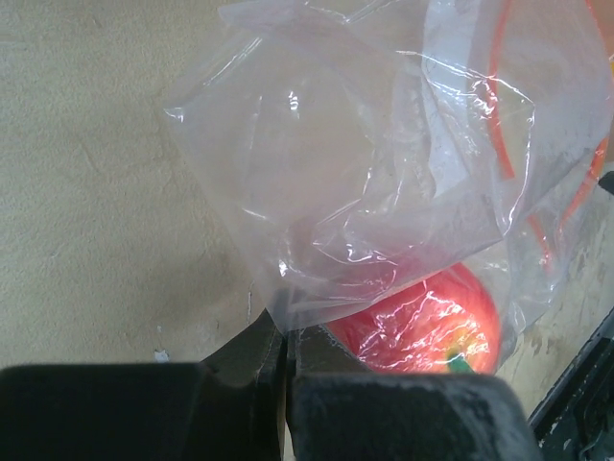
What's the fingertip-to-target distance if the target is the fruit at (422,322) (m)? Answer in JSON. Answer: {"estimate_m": 0.063}
